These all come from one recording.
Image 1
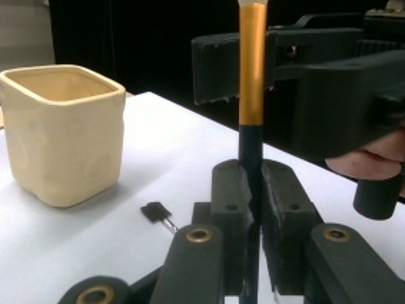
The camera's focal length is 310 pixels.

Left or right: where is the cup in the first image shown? Left
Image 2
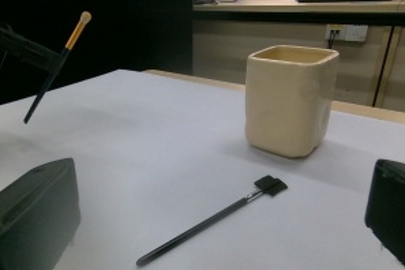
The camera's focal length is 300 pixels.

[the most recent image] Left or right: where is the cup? Right
